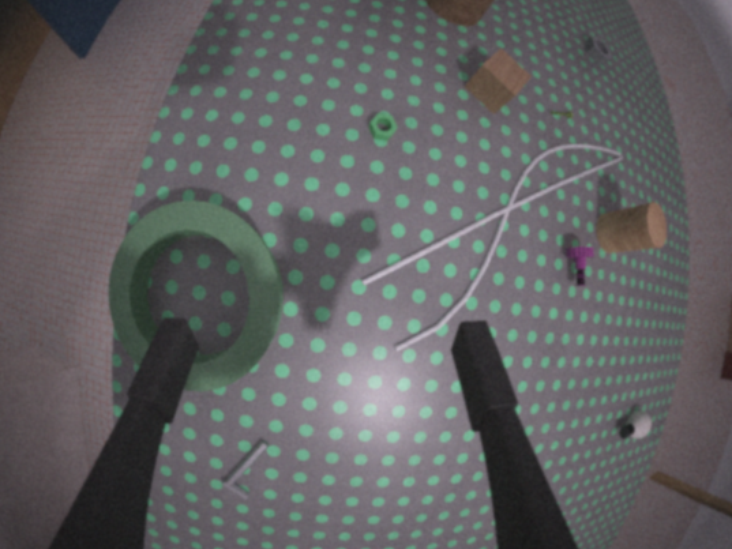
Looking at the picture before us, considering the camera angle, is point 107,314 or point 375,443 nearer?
point 375,443

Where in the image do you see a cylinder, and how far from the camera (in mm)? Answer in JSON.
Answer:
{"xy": [631, 229], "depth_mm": 197}

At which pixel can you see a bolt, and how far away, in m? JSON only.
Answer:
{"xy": [580, 260], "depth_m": 0.216}

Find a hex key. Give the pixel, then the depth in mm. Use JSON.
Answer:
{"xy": [244, 469], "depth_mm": 179}

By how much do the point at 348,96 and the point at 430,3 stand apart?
13.7cm

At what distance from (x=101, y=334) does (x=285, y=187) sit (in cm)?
97.0

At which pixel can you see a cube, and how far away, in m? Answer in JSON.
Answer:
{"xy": [498, 81], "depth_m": 0.189}

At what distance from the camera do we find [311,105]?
0.644 feet

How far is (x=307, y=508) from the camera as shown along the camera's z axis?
19.1cm

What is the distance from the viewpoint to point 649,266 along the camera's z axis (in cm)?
25.6

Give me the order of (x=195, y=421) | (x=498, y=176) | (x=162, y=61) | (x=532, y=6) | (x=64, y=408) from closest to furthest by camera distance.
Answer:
(x=195, y=421)
(x=498, y=176)
(x=532, y=6)
(x=64, y=408)
(x=162, y=61)

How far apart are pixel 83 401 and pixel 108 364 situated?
20.3 cm

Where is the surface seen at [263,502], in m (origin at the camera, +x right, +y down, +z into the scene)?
(-0.072, 0.167, 0.185)

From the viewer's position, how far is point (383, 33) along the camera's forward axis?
0.679 ft

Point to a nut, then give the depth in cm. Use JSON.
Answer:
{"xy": [385, 121], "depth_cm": 20.1}

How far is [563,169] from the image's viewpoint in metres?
0.233

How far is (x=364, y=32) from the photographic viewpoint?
0.670 feet

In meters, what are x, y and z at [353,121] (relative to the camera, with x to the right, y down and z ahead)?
(-0.008, -0.104, 0.201)

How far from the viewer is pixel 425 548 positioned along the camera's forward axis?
0.207 metres

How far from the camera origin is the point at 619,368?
24.5 centimetres

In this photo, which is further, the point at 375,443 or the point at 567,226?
the point at 567,226

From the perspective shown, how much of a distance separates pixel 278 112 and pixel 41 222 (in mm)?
1175
